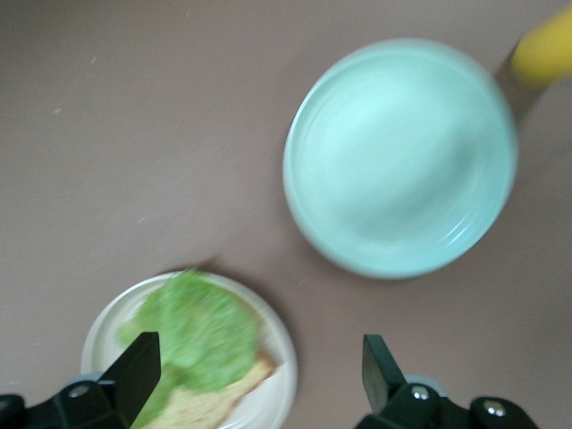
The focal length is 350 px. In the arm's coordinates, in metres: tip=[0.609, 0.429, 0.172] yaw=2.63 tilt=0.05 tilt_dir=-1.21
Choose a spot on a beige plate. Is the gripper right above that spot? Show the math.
Beige plate: at (278, 376)
Going straight down, the gripper lands at: (282, 262)
Gap right in the picture: about -0.005 m
Gap up in the picture: about -0.110 m
Picture right, in the arm's axes = (cos(yaw), sin(yaw)) = (cos(2.63), sin(2.63)) = (-0.872, 0.490)
Picture up, in the arm's axes = (-sin(yaw), cos(yaw)) = (-0.490, -0.872)
Move = gap right * picture right + gap up * picture up = -0.005 * (-0.872, 0.490) + (-0.110) * (-0.490, -0.872) = (0.058, 0.093) m
Target = tip + move = (0.609, 0.429) + (0.058, 0.093) = (0.667, 0.522) m
Distance to move = sqrt(0.058^2 + 0.093^2) = 0.110 m
Lined up (within 0.02 m)? 0.110 >= 0.02, so no
